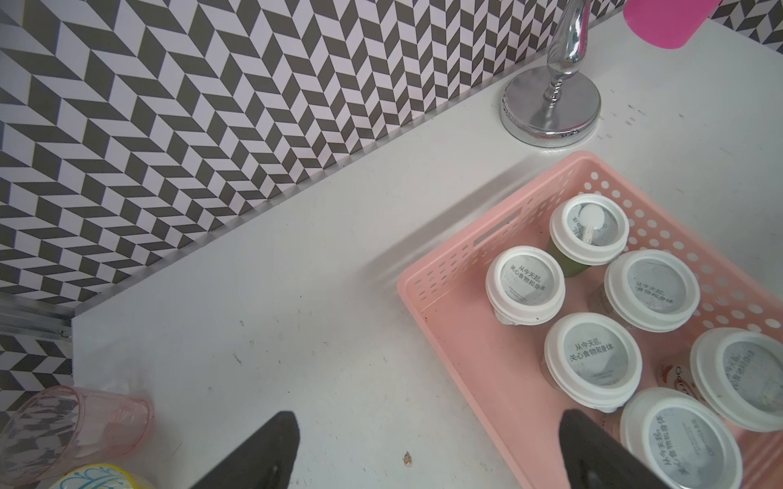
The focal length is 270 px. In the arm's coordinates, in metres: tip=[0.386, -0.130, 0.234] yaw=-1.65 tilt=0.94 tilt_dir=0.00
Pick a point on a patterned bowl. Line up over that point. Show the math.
Patterned bowl: at (102, 476)
Spot straight below the gripper: (432, 407)
Offset right in the image ≈ -0.284 m
Offset up in the image ≈ -0.049 m
Image right, in the arm's axes = (cos(yaw), sin(yaw)) = (cos(-1.65), sin(-1.65)) = (-0.079, -0.997)
Image up, in the arm's axes = (-sin(yaw), cos(yaw)) = (0.997, -0.079)
Move = offset right · image right + offset up · image up = -0.284 · (-0.079, -0.997) + (-0.049) · (0.997, -0.079) = (-0.026, 0.287) m
Target = tip + move = (0.386, -0.130) + (-0.026, 0.287) = (0.360, 0.157) m
Distance to move = √((-0.026)² + 0.287²) = 0.288 m
Lined up before the move (within 0.02 m)? 0.288 ≥ 0.02, so no
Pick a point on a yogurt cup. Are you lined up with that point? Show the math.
Yogurt cup: at (526, 282)
Spot straight below the gripper: (432, 407)
Offset right in the image ≈ 0.095 m
Offset up in the image ≈ 0.102 m
Image right, in the arm's axes = (cos(yaw), sin(yaw)) = (cos(-1.65), sin(-1.65)) = (-0.079, -0.997)
Image up, in the arm's axes = (-sin(yaw), cos(yaw)) = (0.997, -0.079)
Move = offset right · image right + offset up · image up = 0.095 · (-0.079, -0.997) + 0.102 · (0.997, -0.079) = (0.094, -0.103) m
Target = tip + move = (0.386, -0.130) + (0.094, -0.103) = (0.480, -0.233) m
Distance to move = √(0.094² + (-0.103)²) = 0.139 m
Lined up (within 0.02 m)? 0.139 ≥ 0.02, so no
